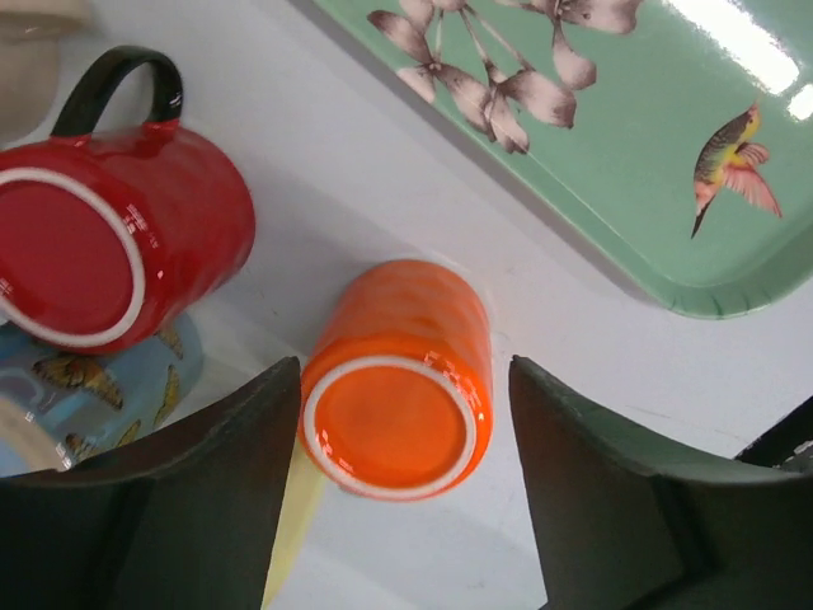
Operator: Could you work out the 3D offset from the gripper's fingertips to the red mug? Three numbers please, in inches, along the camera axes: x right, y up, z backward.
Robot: [-3.9, 1.9, -1.0]
